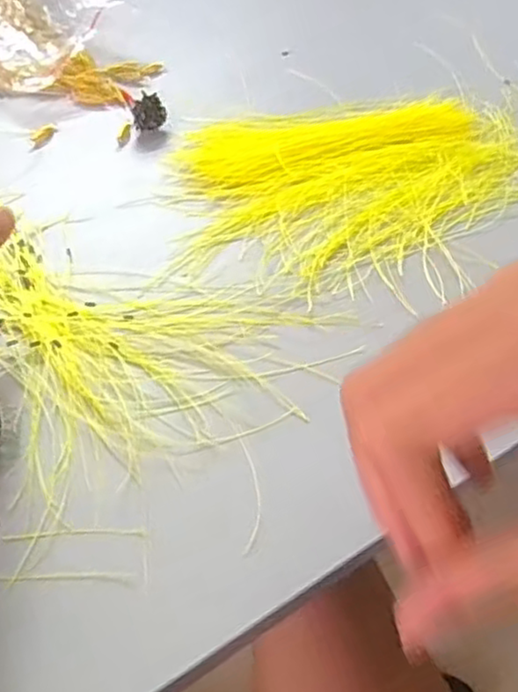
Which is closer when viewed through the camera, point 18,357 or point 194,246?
point 18,357

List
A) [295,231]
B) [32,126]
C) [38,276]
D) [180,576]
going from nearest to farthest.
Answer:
1. [180,576]
2. [38,276]
3. [295,231]
4. [32,126]

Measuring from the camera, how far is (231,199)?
0.447m

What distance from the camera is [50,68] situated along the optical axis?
1.626ft

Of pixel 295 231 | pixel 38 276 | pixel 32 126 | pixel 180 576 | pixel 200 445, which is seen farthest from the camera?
pixel 32 126

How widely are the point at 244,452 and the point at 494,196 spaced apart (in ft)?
0.919

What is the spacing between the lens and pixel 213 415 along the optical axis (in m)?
0.341

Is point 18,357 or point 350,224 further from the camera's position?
point 350,224

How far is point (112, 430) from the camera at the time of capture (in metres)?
0.327

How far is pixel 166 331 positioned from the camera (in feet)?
1.218

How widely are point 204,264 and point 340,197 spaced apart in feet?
0.374

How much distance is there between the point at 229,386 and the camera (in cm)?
35.3

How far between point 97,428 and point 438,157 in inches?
12.72

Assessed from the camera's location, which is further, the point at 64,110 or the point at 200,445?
the point at 64,110

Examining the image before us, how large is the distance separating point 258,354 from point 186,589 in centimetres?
13.0

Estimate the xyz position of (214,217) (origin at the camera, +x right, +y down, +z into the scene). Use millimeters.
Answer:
(-30, -84, 437)

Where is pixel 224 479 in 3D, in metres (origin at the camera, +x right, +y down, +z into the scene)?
(-0.016, 0.062, 0.321)

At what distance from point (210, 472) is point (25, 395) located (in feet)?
0.330

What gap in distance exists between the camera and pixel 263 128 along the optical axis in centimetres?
50.5

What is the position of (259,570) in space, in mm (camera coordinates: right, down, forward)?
(0, 96, 297)

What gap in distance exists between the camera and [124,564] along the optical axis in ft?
0.958

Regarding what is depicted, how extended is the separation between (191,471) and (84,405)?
63 mm

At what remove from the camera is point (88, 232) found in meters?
0.419
